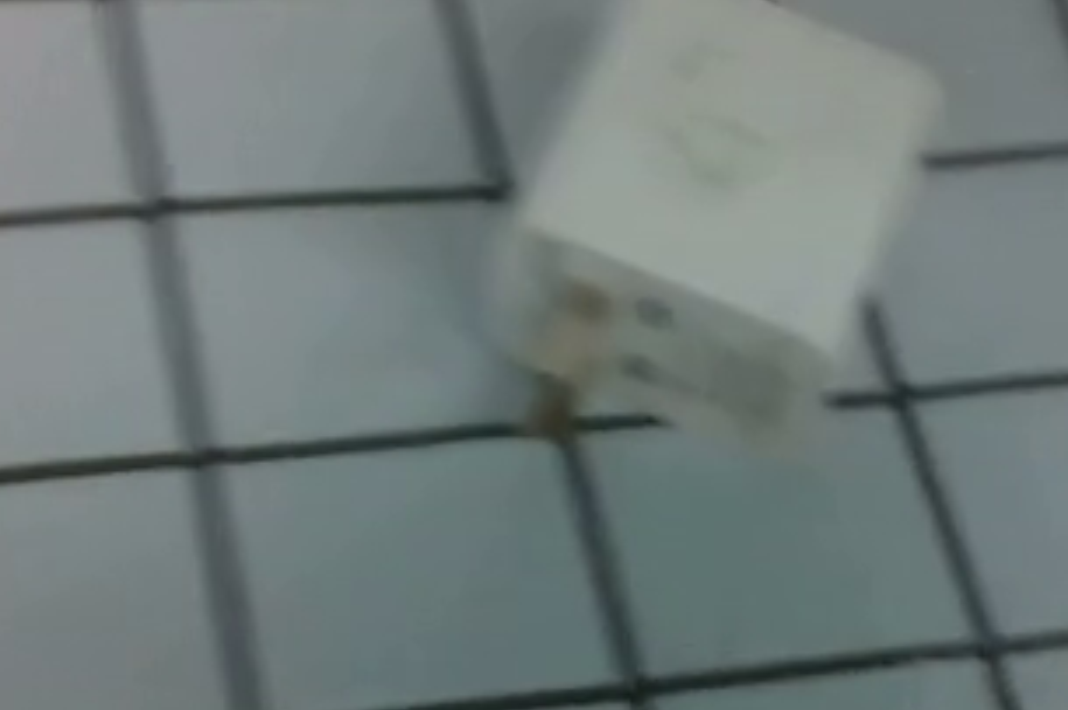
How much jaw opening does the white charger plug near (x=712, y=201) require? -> Roughly 4.7 centimetres.
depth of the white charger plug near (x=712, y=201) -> Roughly 29.2 centimetres.
